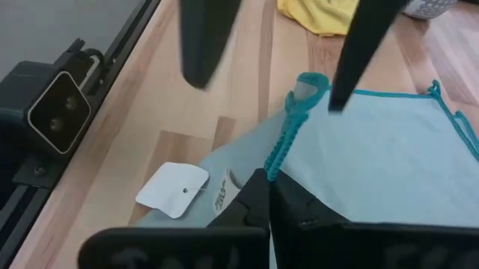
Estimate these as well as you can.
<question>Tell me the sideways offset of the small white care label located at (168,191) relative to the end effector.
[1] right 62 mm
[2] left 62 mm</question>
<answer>[2] left 62 mm</answer>
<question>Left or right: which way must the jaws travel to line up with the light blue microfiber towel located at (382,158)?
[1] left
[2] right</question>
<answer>[2] right</answer>
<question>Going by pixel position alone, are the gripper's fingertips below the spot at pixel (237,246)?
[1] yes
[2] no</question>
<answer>[2] no</answer>
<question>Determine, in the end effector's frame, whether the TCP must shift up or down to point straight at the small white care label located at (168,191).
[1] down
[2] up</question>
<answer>[1] down</answer>
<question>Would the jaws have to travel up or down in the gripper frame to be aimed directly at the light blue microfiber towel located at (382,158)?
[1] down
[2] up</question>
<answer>[1] down</answer>
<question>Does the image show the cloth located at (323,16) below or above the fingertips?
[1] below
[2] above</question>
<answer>[2] above</answer>
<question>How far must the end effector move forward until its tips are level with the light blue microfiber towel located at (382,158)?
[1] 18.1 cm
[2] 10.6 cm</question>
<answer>[2] 10.6 cm</answer>
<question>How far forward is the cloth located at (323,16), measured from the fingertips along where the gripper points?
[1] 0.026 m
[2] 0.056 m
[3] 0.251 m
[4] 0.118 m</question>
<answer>[3] 0.251 m</answer>
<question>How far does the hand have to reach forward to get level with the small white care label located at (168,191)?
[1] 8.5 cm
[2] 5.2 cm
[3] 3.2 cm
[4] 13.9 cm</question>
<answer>[2] 5.2 cm</answer>
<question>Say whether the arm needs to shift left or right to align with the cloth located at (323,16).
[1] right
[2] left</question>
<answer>[1] right</answer>
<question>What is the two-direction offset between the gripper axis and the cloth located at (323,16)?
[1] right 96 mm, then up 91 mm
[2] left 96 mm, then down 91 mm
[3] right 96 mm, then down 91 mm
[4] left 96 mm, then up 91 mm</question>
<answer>[1] right 96 mm, then up 91 mm</answer>
